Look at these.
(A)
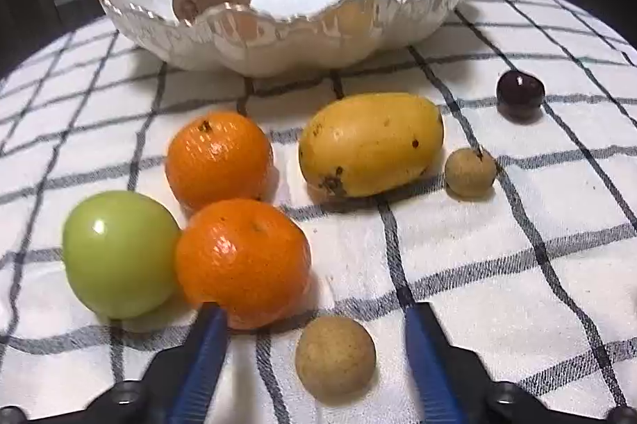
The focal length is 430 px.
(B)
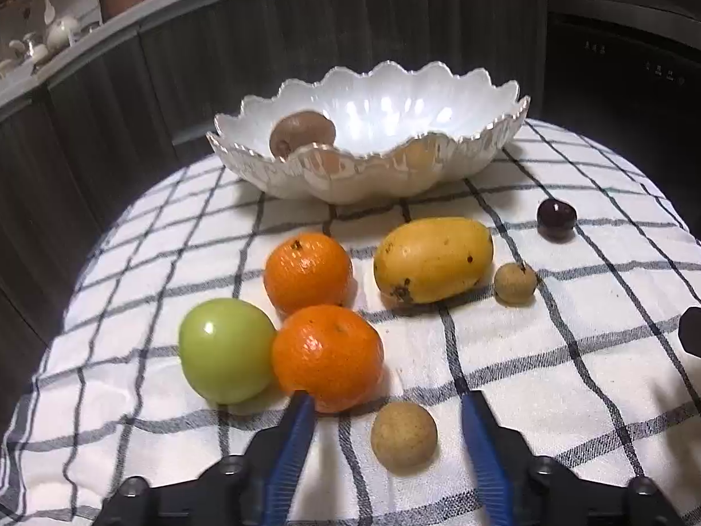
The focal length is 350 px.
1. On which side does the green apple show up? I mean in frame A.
left
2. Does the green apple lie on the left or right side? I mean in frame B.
left
